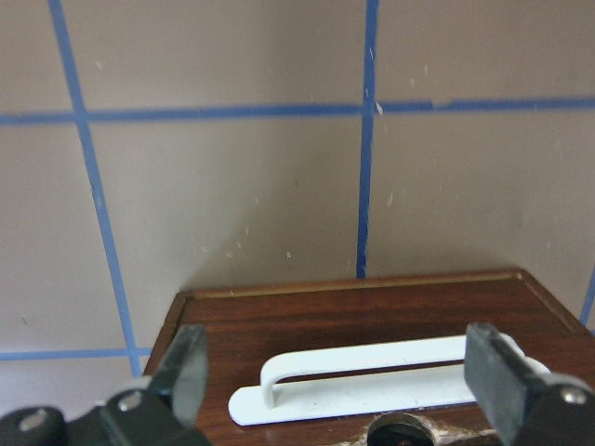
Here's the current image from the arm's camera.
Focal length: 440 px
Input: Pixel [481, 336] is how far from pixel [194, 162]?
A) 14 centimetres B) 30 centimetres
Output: B)
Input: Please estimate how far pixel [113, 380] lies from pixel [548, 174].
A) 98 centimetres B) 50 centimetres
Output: B)
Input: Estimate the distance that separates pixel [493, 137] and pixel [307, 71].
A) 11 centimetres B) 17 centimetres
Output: B)
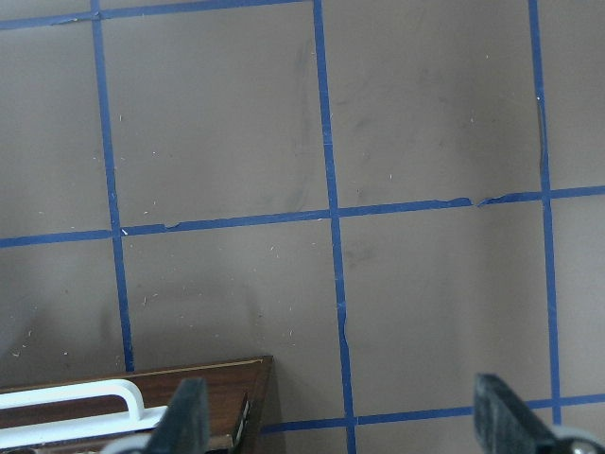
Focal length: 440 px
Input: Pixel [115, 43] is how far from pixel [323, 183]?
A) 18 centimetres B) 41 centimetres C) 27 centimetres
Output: C)
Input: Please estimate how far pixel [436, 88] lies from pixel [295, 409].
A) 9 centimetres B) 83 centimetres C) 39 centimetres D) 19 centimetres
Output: C)
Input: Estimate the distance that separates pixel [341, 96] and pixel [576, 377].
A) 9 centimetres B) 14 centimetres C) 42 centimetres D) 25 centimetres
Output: C)
